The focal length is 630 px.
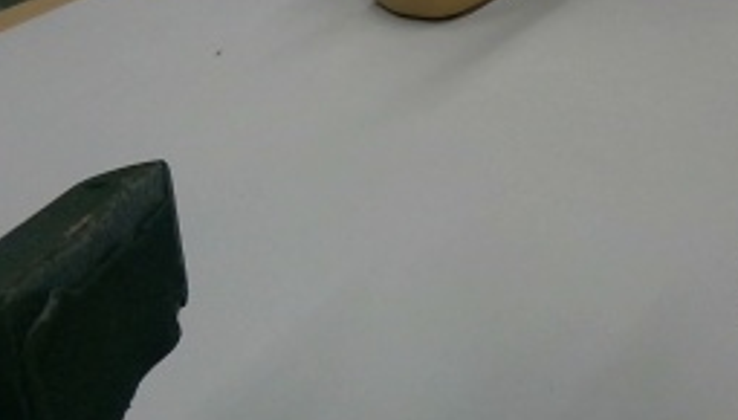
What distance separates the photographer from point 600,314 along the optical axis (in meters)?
0.16

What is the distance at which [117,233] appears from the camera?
0.267 ft

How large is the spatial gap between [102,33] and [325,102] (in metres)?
0.17

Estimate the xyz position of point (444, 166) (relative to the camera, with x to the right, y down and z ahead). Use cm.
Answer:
(2.7, -1.5, 22.0)

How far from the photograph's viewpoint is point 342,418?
154 mm

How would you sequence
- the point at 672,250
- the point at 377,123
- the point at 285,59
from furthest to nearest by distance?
the point at 285,59, the point at 377,123, the point at 672,250

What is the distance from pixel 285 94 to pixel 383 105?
0.156 feet

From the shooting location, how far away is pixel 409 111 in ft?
0.82

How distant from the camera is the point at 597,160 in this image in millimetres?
207

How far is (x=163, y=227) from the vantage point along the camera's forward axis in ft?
0.30

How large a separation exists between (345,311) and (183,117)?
138 millimetres

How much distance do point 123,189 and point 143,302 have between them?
15 mm

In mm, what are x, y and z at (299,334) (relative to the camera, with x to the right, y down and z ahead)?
(-19, 35, 176)

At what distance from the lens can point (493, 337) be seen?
16.3 cm

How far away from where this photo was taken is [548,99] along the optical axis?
0.781 ft

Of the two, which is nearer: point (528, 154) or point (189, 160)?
point (528, 154)

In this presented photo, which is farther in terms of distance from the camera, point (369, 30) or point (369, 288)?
point (369, 30)

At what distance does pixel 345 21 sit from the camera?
1.045ft

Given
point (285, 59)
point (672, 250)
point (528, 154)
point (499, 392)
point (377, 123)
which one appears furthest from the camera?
point (285, 59)

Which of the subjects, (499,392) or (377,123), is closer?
(499,392)

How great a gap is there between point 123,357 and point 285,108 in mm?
195

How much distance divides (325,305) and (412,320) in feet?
0.09

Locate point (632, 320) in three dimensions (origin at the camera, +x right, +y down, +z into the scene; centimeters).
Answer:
(6.9, 2.9, 15.9)
